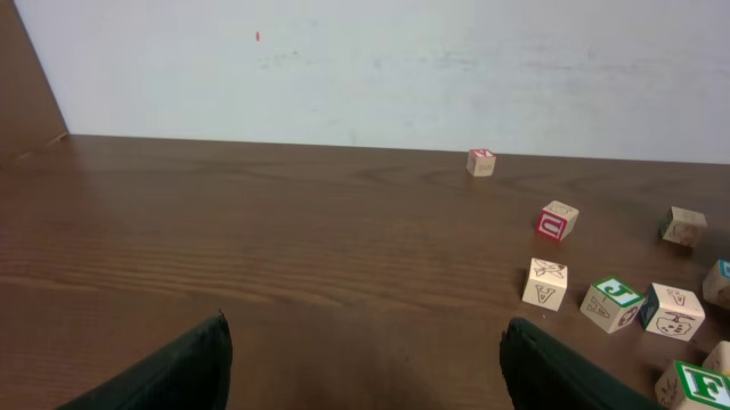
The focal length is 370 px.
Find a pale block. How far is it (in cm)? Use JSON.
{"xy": [545, 286], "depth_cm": 31.0}
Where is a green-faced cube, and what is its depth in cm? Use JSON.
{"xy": [611, 302], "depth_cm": 29.1}
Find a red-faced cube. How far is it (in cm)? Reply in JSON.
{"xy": [559, 215], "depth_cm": 39.0}
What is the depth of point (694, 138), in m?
0.56
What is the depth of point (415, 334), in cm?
29.6
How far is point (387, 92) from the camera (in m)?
0.56
